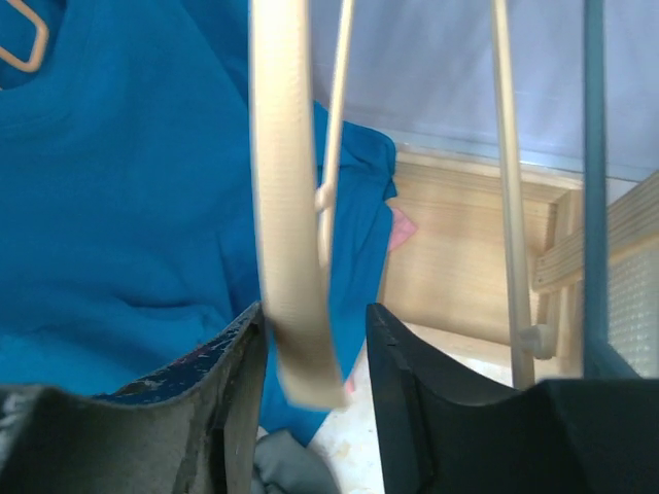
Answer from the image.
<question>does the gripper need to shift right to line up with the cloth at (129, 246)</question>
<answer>no</answer>
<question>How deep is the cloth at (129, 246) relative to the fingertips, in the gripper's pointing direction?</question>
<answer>11.1 centimetres</answer>
